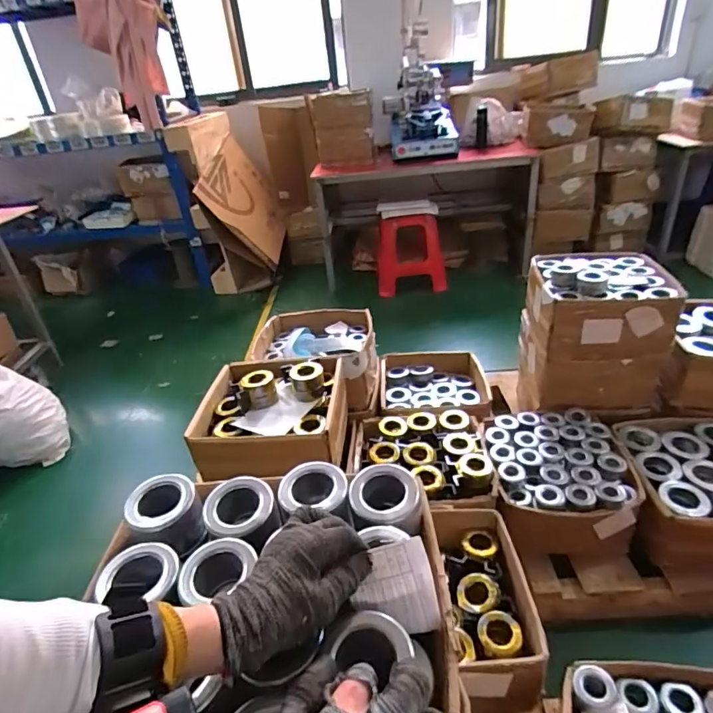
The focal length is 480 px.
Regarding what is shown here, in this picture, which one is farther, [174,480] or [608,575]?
[608,575]

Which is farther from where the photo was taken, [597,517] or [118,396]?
[118,396]

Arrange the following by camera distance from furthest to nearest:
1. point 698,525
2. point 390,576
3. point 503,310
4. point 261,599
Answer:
point 503,310 → point 698,525 → point 390,576 → point 261,599

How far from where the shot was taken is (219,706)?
12.98 inches

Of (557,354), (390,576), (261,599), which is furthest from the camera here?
(557,354)

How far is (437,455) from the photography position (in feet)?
3.909

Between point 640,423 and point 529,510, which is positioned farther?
point 640,423

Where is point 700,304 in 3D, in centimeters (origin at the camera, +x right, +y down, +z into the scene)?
(105.9, -16.1, 147.1)

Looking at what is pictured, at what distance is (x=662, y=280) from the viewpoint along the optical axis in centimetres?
127.6

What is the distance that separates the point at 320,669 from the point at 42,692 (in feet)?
0.516

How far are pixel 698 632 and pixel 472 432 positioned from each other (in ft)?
2.192

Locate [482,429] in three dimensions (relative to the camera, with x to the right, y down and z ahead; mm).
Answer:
(341, 197, 1294)

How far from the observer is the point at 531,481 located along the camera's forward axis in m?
1.151

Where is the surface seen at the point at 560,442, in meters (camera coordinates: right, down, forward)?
(0.531, 0.224, 1.246)

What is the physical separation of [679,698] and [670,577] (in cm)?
38.8

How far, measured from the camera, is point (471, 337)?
2.395 metres

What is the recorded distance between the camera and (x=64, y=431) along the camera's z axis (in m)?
1.901

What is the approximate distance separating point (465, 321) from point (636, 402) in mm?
1203

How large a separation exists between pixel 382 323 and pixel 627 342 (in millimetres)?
1499

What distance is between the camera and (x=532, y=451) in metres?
1.224

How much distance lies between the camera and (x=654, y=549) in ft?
3.527

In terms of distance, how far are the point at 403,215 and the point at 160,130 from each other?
1.374 m

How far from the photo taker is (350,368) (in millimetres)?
1333
